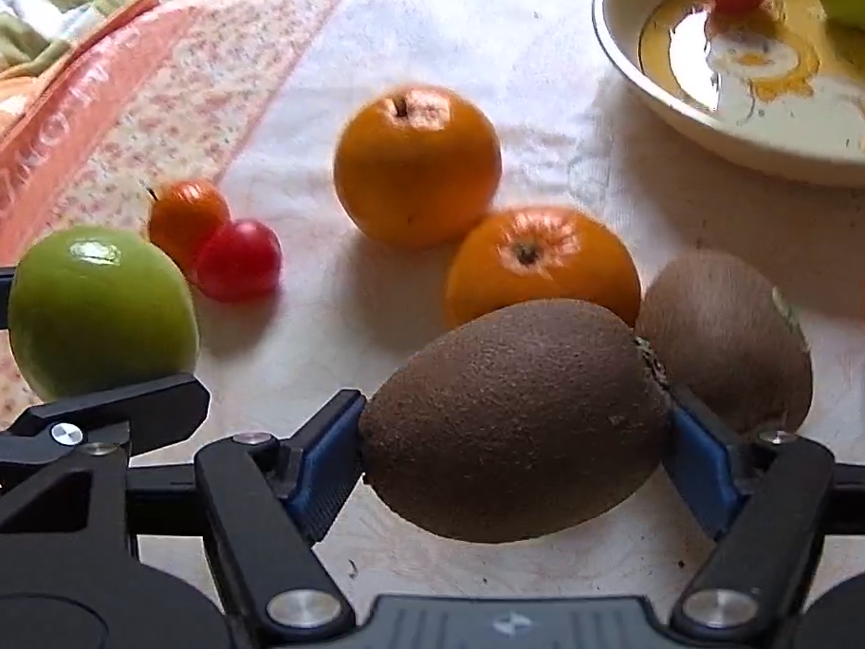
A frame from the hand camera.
Query: What distance is the red cherry tomato at (x=238, y=263) from the camera at in cm?
Result: Approximately 24.7 cm.
Query: Looking at the kiwi at (x=533, y=417), how wide is it in cm?
Result: Approximately 5.5 cm.
Query: Give the 3D distance separating the kiwi at (x=533, y=417) and the red cherry tomato at (x=238, y=263). [cm]
Result: Approximately 16.7 cm.
